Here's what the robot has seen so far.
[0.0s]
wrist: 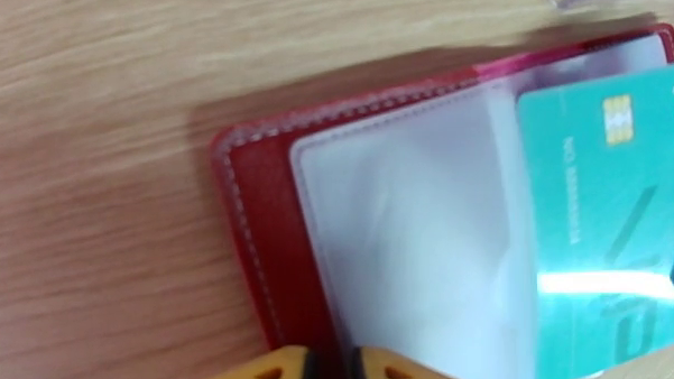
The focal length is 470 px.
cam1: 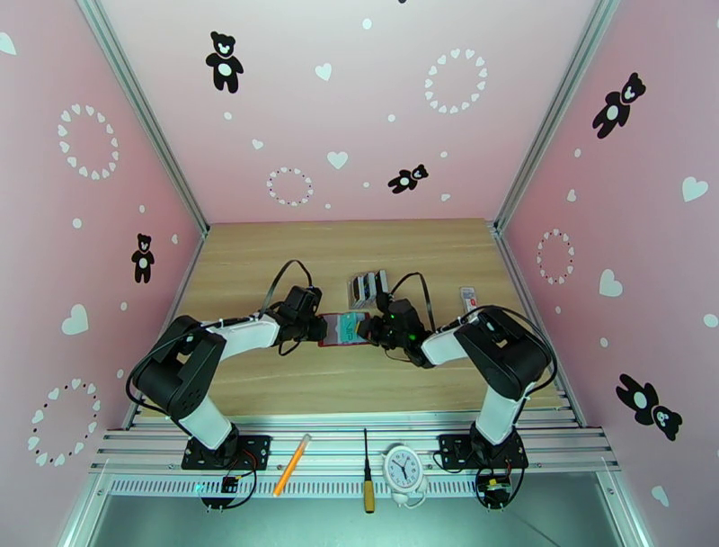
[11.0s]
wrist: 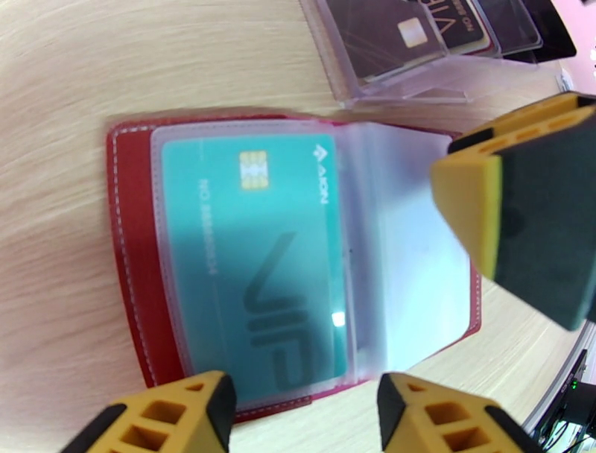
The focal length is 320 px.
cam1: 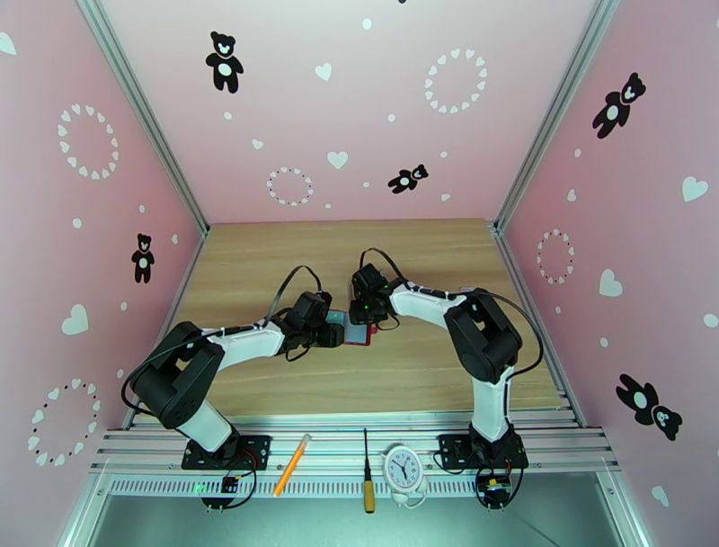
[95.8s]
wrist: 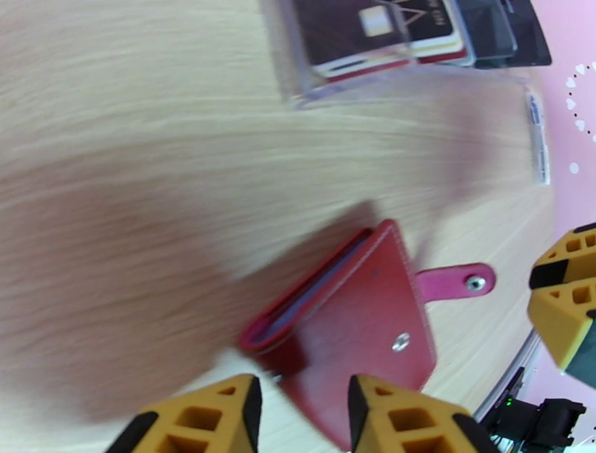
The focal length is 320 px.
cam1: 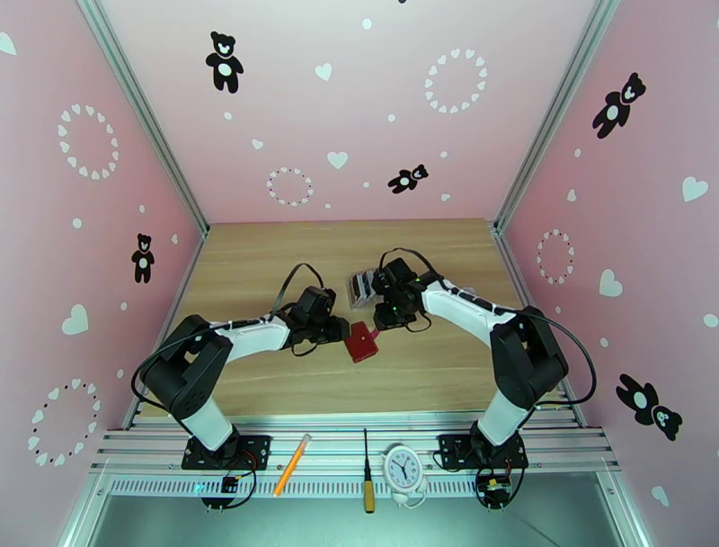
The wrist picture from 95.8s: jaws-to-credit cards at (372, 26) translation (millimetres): 23 right, 107 up, 51 forward
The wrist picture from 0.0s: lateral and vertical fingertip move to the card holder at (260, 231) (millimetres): 14 left, 27 up
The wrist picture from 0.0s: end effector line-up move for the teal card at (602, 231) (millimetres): 67 right, 17 up
